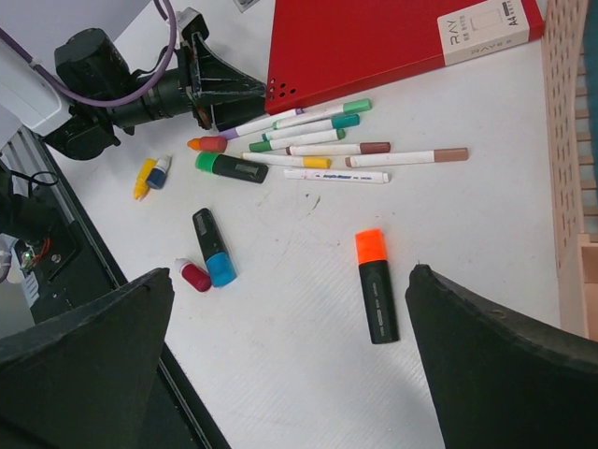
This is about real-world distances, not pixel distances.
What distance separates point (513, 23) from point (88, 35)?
46.2 cm

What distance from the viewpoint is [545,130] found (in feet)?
1.221

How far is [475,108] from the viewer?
1.347ft

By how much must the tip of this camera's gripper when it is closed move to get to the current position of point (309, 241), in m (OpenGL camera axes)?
(0.015, 0.001, -0.282)

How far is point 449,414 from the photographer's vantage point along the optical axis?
0.111 m

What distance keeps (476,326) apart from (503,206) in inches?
12.04

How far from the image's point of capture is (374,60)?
462 mm

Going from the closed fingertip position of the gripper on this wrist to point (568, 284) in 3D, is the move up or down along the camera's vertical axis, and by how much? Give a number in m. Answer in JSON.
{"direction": "down", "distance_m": 0.023}

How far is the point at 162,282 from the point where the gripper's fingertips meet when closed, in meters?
0.045

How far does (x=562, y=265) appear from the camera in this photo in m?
0.307

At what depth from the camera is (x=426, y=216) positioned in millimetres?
389

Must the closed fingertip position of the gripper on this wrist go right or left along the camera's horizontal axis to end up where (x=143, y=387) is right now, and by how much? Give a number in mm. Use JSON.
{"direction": "left", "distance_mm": 43}

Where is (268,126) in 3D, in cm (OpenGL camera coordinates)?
(-3.9, 12.5, -51.7)

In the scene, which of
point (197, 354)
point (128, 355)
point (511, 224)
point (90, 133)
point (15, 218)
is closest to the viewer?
point (128, 355)

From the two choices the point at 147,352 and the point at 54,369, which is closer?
the point at 54,369

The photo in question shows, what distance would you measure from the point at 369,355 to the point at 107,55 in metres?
0.428

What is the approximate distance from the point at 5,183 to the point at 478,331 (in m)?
0.640

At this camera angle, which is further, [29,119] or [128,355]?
[29,119]

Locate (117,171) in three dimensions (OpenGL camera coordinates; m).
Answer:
(-0.280, 0.081, -0.617)

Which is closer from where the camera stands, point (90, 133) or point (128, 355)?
point (128, 355)

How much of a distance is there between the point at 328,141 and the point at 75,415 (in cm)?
41.7

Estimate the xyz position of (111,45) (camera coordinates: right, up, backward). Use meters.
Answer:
(-0.215, 0.205, -0.459)

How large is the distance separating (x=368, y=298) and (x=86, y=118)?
15.69 inches

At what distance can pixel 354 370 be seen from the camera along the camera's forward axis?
0.361 m

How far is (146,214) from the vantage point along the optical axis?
1.814 ft

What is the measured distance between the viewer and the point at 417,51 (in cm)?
44.3

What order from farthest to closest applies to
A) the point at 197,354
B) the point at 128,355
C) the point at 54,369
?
the point at 197,354
the point at 128,355
the point at 54,369
